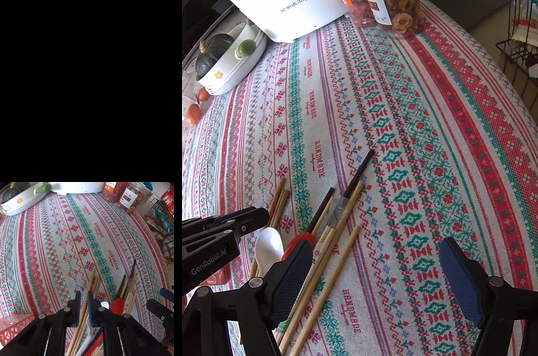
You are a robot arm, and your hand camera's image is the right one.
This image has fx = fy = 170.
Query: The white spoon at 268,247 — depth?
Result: about 17.7 cm
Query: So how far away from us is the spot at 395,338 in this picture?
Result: about 12.3 cm
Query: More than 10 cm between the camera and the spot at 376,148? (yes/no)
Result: yes
